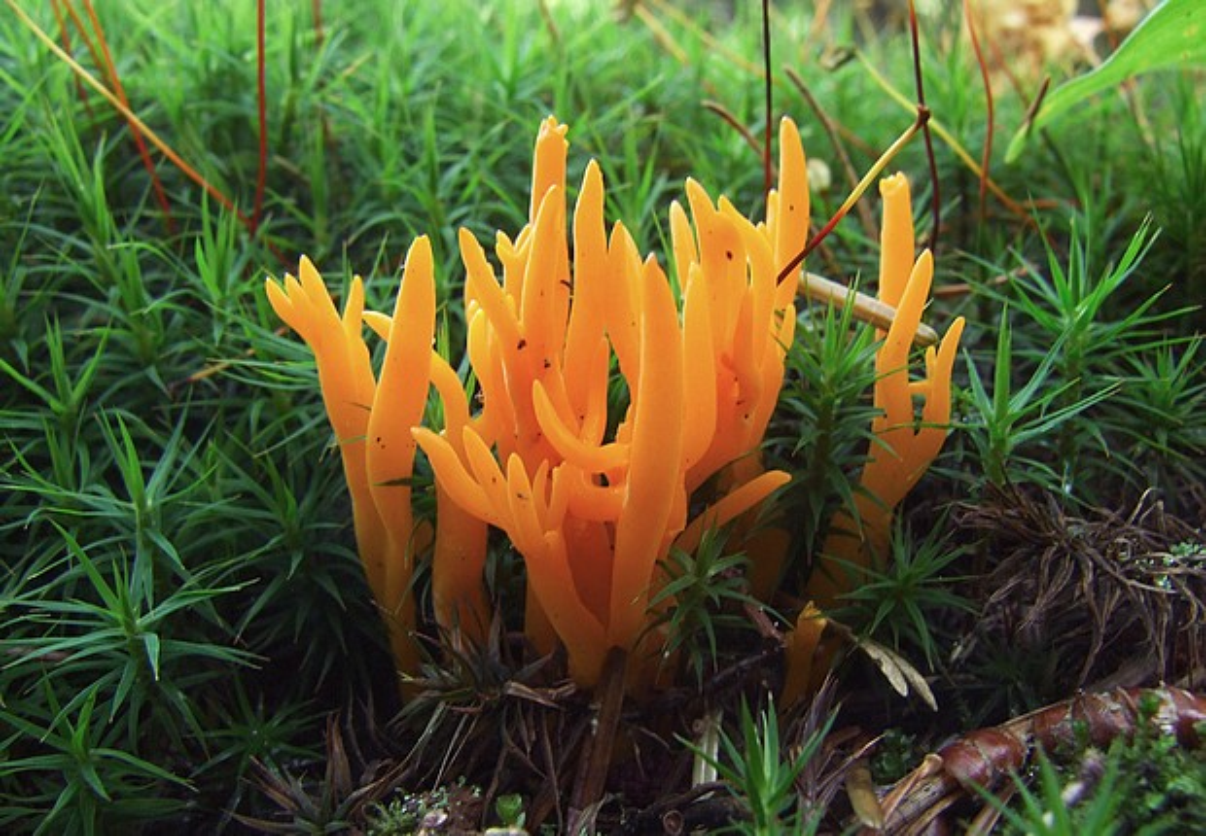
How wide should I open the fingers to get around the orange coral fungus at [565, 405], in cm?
6.1 centimeters
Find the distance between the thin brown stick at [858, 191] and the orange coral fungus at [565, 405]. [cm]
3.8 centimeters
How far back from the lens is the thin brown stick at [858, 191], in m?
0.184 meters
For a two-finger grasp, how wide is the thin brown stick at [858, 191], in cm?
0.1 centimeters
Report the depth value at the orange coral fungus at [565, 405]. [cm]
17.4 centimeters
